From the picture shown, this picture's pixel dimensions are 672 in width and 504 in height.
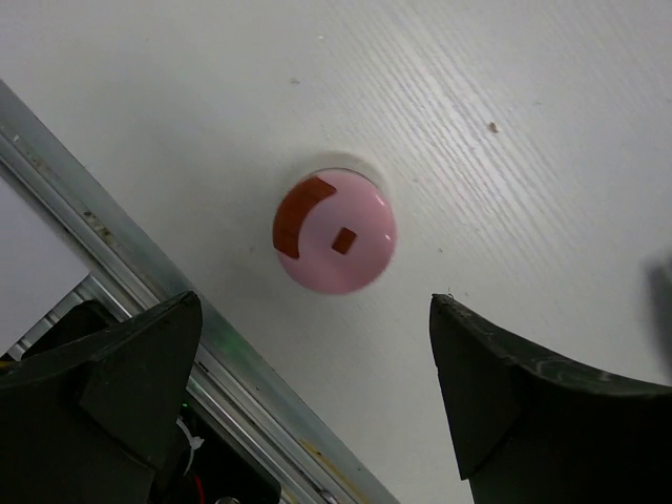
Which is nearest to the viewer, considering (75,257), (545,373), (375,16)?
(545,373)

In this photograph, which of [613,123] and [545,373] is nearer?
[545,373]

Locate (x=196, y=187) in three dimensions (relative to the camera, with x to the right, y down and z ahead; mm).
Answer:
(-81, -42, 255)

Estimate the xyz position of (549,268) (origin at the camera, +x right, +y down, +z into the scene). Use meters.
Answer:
(0.142, 0.008, 0.262)

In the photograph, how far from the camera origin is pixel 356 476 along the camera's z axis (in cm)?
30.4

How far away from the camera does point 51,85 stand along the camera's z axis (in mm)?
244

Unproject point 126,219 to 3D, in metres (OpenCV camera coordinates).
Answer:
(-0.133, -0.024, 0.270)

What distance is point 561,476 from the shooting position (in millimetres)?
66

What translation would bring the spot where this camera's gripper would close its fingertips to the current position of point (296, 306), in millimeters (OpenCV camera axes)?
(-15, 16, 122)

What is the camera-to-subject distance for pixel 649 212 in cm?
25.2

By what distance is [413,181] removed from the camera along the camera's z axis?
25.1 cm

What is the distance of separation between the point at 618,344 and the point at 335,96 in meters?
0.246

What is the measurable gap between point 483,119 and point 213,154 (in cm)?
16.3

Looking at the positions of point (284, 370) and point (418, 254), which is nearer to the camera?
point (418, 254)

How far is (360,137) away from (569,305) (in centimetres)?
17.3

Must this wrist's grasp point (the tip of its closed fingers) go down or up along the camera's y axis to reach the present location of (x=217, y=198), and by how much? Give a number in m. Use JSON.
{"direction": "up", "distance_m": 0.052}

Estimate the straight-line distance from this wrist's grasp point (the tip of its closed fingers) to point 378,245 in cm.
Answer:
3.2

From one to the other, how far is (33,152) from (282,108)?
0.165m

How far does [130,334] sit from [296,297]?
0.562 ft

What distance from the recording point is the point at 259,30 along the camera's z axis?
234mm

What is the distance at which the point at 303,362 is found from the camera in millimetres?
280

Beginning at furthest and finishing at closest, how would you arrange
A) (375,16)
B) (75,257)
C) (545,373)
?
(75,257) > (375,16) > (545,373)

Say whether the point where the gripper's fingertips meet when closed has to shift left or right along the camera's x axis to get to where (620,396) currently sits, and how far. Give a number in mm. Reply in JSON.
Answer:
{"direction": "right", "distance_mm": 43}

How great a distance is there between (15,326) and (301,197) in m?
0.241

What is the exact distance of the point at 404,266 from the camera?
10.37 inches

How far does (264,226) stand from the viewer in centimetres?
26.0

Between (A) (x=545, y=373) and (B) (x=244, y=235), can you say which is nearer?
(A) (x=545, y=373)
